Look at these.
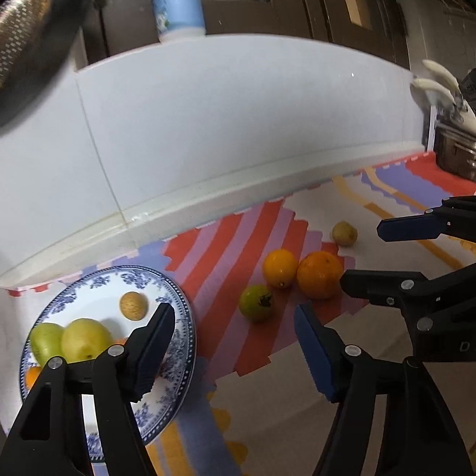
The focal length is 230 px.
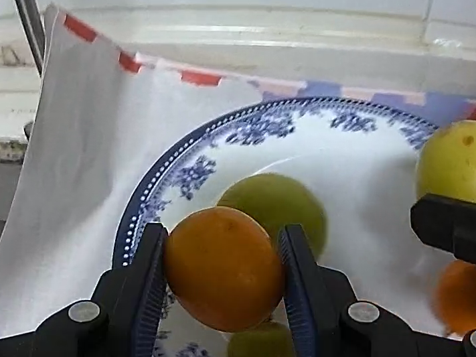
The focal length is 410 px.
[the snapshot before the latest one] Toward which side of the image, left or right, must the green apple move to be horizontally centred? right
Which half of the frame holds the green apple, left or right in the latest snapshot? right
